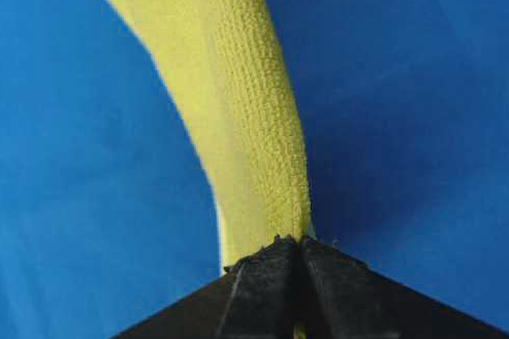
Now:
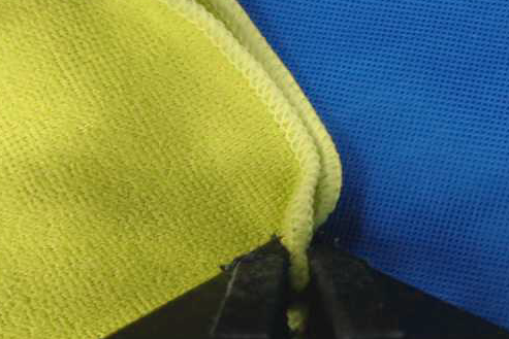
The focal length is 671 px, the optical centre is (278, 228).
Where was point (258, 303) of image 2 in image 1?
on the gripper
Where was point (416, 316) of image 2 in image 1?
on the gripper
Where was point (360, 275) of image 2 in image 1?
on the gripper
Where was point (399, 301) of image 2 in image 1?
on the gripper
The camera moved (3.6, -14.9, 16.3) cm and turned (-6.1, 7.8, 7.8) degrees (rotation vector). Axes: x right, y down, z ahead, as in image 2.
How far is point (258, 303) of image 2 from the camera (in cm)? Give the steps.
In image 1: it moves with the camera, so can't triangulate
Depth by eye ~ 10.4 cm
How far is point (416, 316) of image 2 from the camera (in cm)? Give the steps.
In image 1: it moves with the camera, so can't triangulate
Depth by eye ~ 9.7 cm
